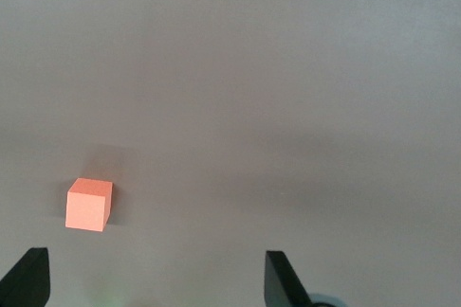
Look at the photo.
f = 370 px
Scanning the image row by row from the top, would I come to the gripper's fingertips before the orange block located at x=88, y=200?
no
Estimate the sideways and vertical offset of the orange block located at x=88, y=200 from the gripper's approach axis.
13.6 cm left; 10.8 cm down
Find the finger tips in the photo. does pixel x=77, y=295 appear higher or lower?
lower
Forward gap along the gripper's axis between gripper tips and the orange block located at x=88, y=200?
around 40.2 cm
